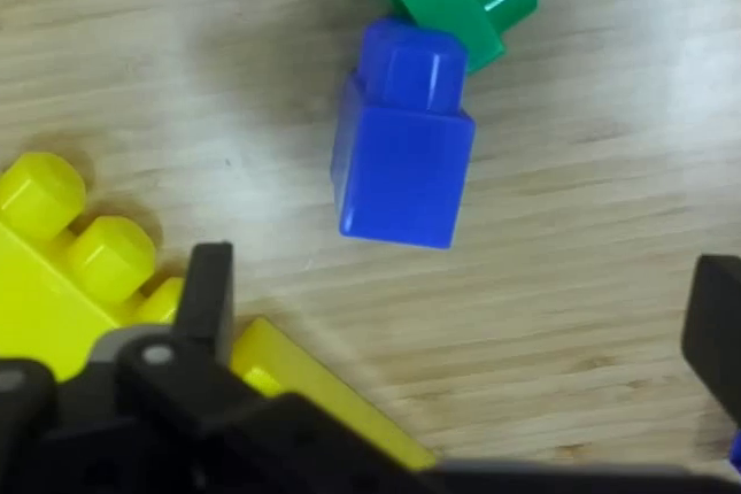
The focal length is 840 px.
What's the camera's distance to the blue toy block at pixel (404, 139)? Depth: 0.226 meters.
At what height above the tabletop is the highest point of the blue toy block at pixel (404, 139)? Its top is 0.061 meters up.
